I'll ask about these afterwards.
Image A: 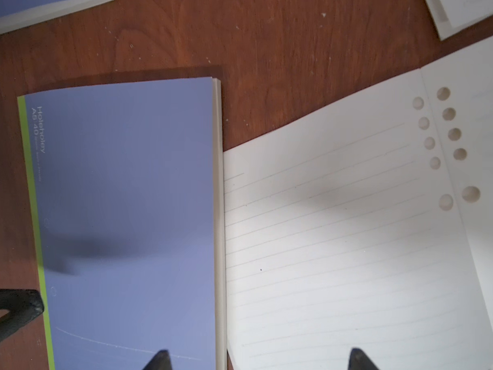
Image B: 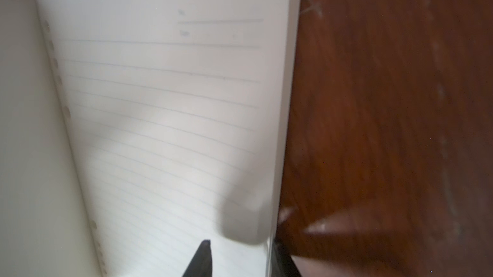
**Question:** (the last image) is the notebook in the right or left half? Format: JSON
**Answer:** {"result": "left"}

